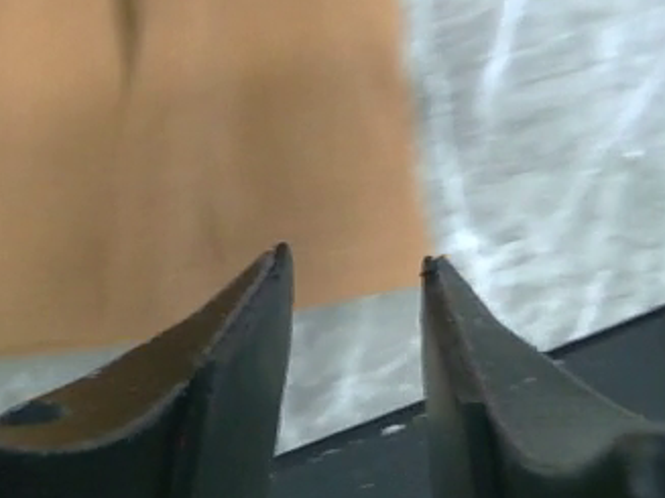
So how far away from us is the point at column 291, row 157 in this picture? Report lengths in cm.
The camera is 25.5 centimeters from the point at column 291, row 157.
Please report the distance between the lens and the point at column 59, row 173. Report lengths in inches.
That's 8.9 inches.
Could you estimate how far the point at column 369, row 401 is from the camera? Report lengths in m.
It's about 0.292 meters away.
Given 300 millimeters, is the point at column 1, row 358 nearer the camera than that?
Yes.
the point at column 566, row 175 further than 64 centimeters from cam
No.
